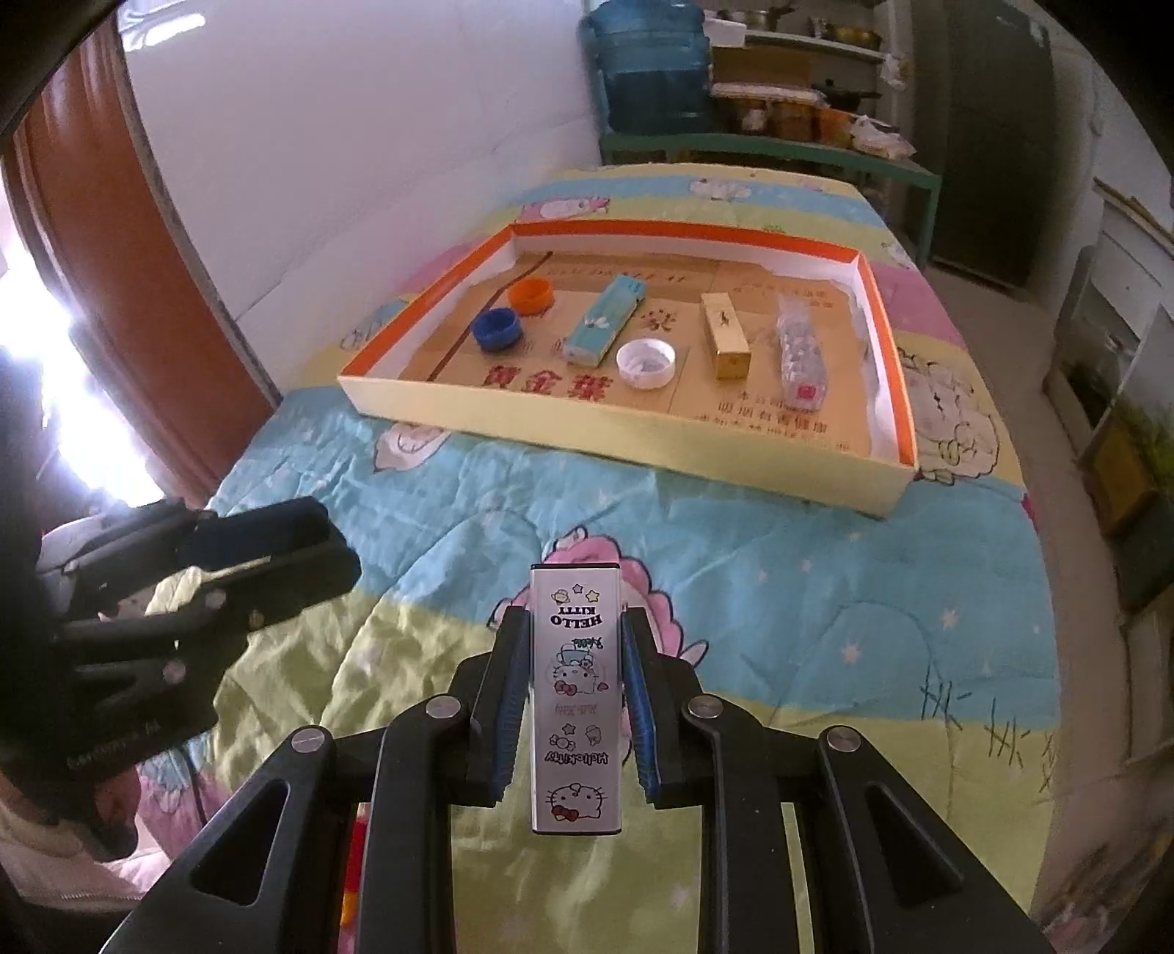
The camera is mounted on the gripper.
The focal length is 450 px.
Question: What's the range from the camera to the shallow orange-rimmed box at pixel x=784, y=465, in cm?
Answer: 16.6 centimeters from the camera.

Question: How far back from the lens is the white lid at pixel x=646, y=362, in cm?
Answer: Somewhere near 23.5 centimeters.

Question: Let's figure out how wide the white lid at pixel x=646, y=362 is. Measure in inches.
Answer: I'd say 1.2 inches.

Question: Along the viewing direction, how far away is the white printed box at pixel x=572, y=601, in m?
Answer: 0.120 meters, roughly.

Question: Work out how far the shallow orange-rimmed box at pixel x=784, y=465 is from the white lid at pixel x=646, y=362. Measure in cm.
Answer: Looks like 10.2 centimeters.

